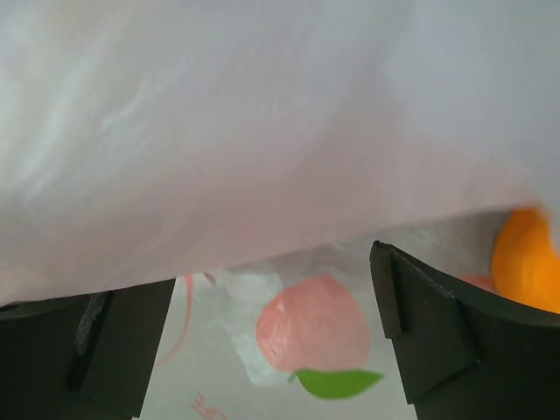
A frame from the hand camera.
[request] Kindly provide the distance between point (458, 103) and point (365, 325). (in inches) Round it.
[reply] ~6 inches
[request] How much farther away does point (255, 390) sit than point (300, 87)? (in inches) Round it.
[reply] ~2 inches
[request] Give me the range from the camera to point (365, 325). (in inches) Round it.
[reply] ~9 inches
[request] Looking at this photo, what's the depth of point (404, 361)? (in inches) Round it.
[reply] ~5 inches
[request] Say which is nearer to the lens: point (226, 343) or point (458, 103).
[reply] Point (458, 103)
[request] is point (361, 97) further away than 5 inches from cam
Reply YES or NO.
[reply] YES
